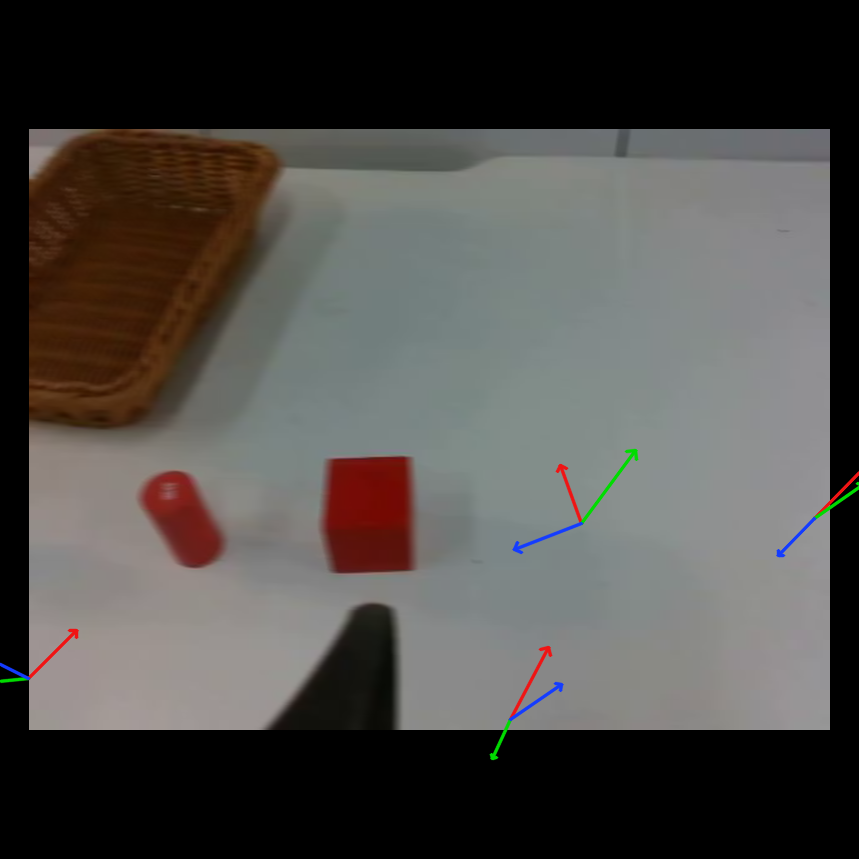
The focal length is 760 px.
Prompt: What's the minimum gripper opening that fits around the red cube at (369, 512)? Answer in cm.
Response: Around 4.8 centimetres.

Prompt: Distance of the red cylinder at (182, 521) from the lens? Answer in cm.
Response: Around 41.2 centimetres.

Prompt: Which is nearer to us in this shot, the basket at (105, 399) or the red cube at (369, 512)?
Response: The red cube.

